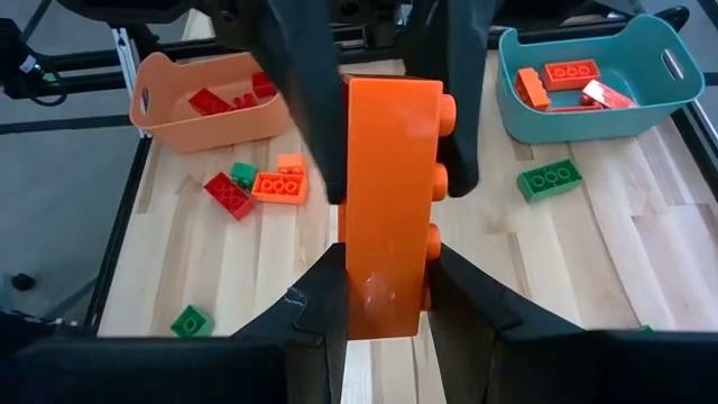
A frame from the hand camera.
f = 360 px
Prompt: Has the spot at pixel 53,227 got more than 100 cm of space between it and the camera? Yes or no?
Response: yes

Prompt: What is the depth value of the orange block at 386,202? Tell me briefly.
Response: Depth: 8.3 cm.

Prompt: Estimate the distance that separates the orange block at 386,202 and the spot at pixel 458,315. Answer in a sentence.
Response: My estimate is 2.8 cm.

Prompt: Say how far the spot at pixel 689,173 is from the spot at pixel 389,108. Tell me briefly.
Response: roughly 52.8 cm

